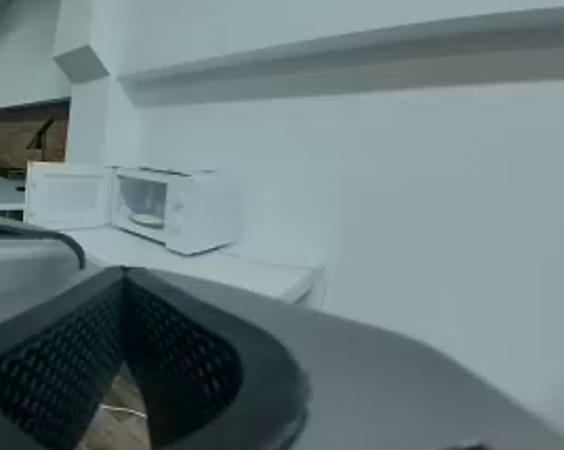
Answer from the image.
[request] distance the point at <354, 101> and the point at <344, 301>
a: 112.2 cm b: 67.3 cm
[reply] b
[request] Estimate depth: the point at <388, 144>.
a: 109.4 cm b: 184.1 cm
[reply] a
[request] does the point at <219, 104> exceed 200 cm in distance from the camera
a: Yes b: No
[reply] b
